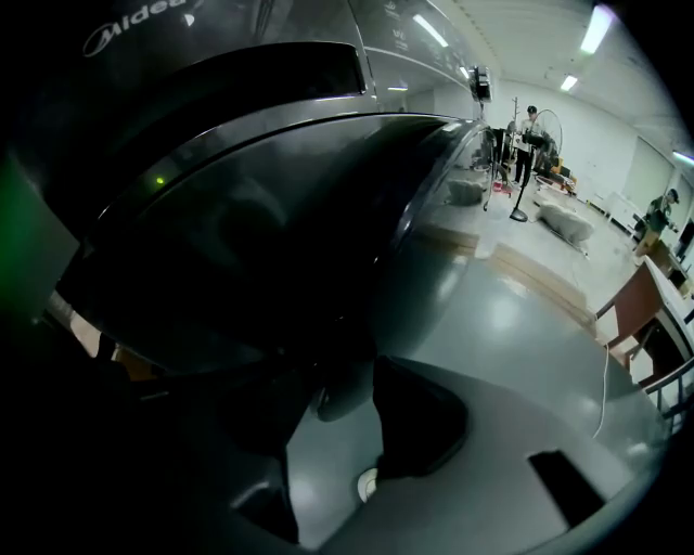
camera to pixel (463, 352) distance pls
Answer: Roughly 569mm
distance from pixel (466, 286) to pixel (479, 282)?
Answer: Roughly 103mm
Distance, pixel (473, 330) to pixel (474, 269)?
Answer: Roughly 414mm
Quick one: depth of pixel (461, 288)?
Answer: Roughly 766mm
